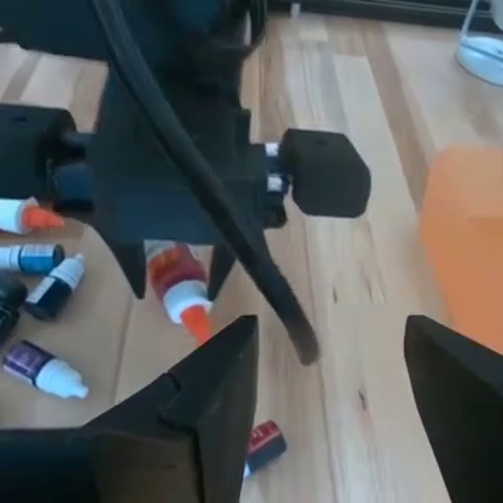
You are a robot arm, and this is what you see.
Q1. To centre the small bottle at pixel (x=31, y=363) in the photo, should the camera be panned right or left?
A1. left

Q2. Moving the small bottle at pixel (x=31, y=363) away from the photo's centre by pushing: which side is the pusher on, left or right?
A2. right

